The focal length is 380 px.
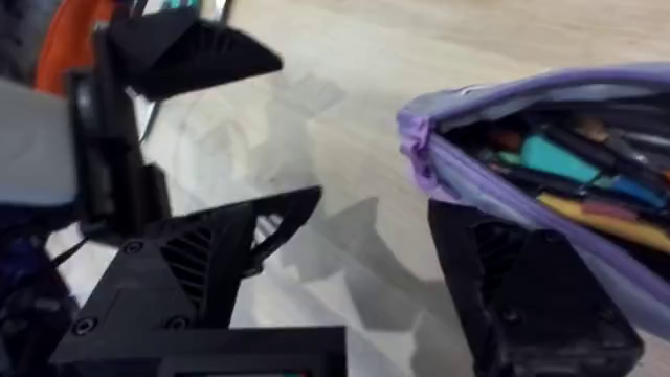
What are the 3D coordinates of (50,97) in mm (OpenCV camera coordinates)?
(-151, -45, 200)

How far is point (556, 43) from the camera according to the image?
25.4 cm

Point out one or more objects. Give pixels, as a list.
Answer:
- bag [440, 136]

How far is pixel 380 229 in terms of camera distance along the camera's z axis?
300mm

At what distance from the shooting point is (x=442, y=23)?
0.301 m

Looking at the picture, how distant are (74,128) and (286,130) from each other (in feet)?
0.624

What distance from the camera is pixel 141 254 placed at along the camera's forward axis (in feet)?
0.454

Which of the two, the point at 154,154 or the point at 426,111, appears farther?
the point at 154,154

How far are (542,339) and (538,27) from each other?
232 mm

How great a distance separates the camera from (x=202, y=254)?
5.87 inches

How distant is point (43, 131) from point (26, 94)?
0.061 feet

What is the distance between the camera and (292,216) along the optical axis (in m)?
0.230

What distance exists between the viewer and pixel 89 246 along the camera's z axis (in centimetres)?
53.3

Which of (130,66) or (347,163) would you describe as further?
(347,163)

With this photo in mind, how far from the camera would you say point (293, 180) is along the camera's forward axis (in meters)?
0.355

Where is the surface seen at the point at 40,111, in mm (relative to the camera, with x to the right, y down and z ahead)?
(-150, -36, 191)

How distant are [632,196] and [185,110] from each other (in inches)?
17.43

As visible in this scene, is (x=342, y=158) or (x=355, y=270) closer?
(x=355, y=270)
